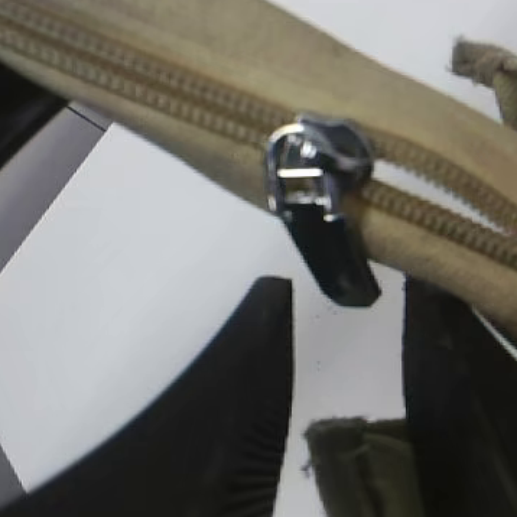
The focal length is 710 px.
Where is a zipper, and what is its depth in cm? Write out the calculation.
Pixel: (61, 44)
Edge pixels: (311, 266), (372, 128)
Size in the image = √((372 - 311)² + (266 - 128)²) = 151 px
True size ≈ 2.1 cm
Depth = focal length × true size / size in the image = 710 × 2.1 / 151 = 9.9 cm
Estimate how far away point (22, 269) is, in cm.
50.6
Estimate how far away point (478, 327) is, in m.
0.097
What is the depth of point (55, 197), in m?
0.567
